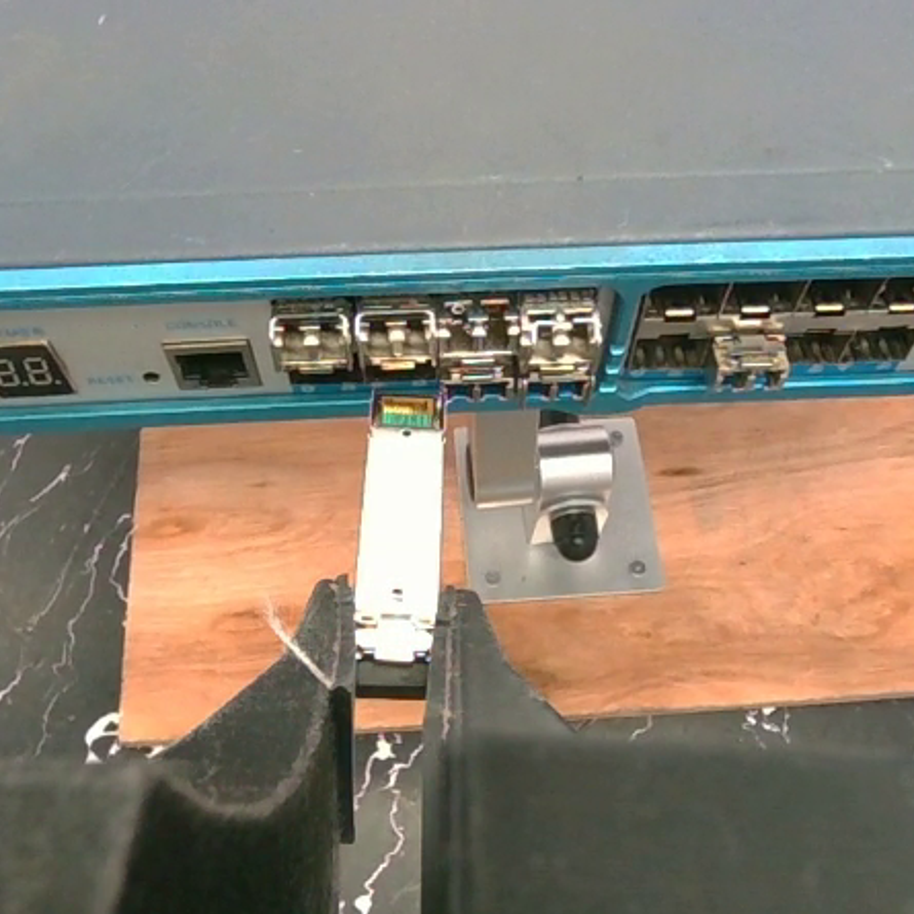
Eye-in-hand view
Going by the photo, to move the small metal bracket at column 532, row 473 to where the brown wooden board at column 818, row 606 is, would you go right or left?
Right.
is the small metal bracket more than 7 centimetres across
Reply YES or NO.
YES.
